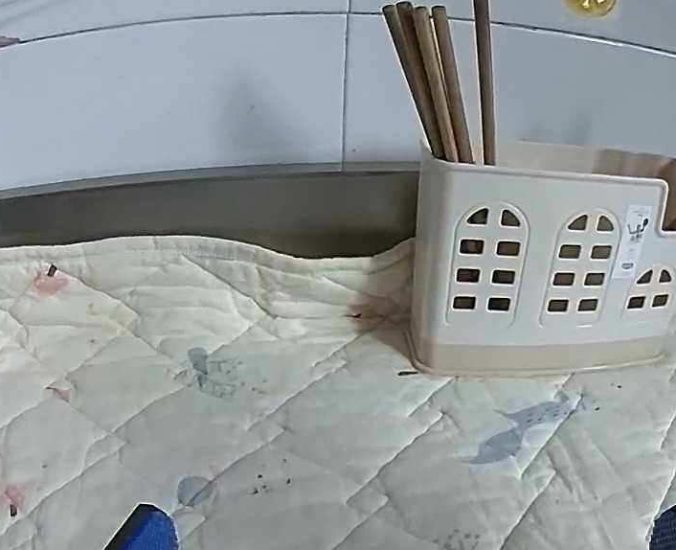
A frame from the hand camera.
What depth does the camera see the spot at 445,33 at? A rough figure will do. Reply in plain English. Maybe 10 in.
Which sits in front relative to the camera, the spot at 144,6 or the spot at 485,487? Reply in plain English. The spot at 485,487, it seems.
Please determine whether the spot at 92,531 is closer to the camera than the spot at 446,383. Yes
does the spot at 66,78 sit further than 20 in away from the lens No
